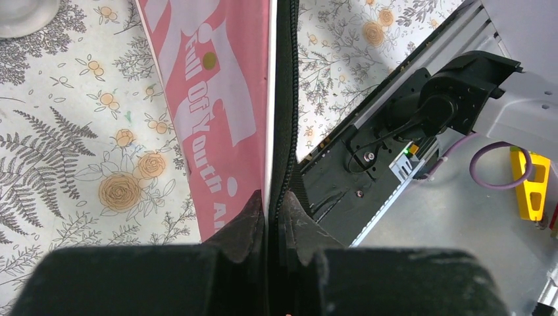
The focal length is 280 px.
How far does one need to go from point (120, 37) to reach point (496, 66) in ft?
1.327

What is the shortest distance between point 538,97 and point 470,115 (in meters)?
0.055

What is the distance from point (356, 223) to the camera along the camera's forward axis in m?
0.393

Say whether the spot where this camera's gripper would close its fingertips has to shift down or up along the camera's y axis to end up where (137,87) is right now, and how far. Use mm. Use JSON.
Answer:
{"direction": "up", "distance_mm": 99}

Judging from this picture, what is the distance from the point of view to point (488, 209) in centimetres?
49.8

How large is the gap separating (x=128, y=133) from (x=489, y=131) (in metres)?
0.385

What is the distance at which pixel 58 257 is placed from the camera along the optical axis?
1.29 inches

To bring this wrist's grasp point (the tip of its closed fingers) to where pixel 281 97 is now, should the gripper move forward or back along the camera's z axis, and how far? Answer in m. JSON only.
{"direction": "back", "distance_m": 0.031}

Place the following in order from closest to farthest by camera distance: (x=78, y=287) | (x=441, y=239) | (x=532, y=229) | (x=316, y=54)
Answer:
(x=78, y=287) → (x=316, y=54) → (x=441, y=239) → (x=532, y=229)

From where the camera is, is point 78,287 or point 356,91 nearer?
point 78,287

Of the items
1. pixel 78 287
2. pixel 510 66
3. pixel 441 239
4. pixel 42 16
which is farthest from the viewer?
pixel 441 239

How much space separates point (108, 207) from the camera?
11.38 inches

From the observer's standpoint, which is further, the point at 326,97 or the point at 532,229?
the point at 532,229

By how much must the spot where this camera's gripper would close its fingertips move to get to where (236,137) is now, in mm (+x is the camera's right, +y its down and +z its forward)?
(-23, -32, 15)

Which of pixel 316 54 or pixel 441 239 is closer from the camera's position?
pixel 316 54

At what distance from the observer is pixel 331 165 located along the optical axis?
386 millimetres

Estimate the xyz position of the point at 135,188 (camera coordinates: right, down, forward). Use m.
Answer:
(-0.154, 0.029, 0.299)

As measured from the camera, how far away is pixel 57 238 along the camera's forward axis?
0.892ft

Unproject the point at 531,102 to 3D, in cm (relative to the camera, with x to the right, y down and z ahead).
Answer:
(23.9, -5.6, 26.6)

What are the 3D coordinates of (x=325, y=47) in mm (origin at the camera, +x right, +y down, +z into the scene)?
(63, -160, 395)

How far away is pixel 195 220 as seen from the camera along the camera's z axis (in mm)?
320

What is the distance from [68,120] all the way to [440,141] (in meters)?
0.511

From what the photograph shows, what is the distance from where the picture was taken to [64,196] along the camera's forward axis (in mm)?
276

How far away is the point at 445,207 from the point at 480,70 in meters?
0.242

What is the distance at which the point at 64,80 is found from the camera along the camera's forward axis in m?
0.282

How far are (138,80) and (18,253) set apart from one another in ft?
0.658

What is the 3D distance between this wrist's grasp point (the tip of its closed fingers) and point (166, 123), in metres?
0.216
